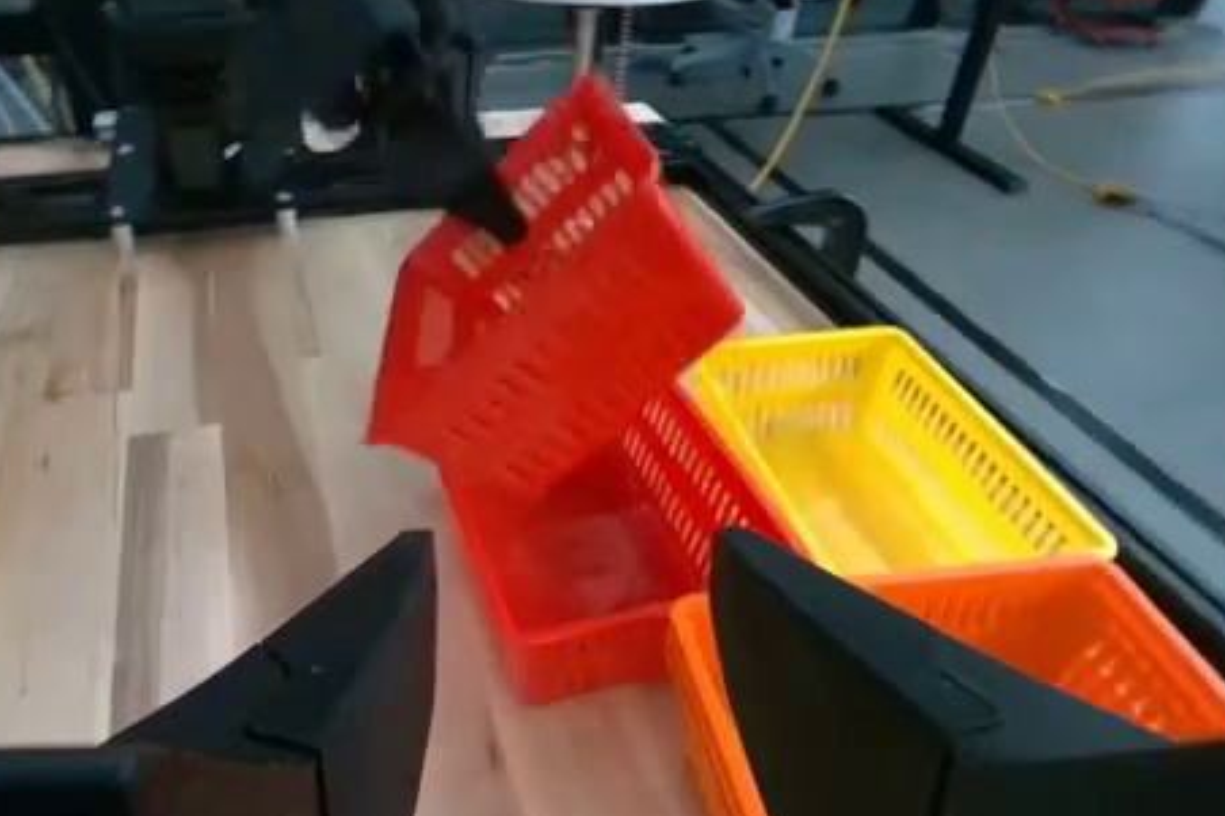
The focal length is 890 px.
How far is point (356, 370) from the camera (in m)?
0.482
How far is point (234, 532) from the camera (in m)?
0.382
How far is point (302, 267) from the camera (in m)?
0.570
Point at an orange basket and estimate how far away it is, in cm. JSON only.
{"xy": [1061, 616], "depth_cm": 30.2}
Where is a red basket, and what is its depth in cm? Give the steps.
Position in the image: (548, 329)
Endpoints: (398, 443), (664, 196)
Apparent size = √((664 − 398)² + (443 − 196)²) = 363 px
Real size ≈ 13.5 cm
Depth = focal length × real size ÷ apparent size = 890 × 13.5 ÷ 363 = 33.1 cm
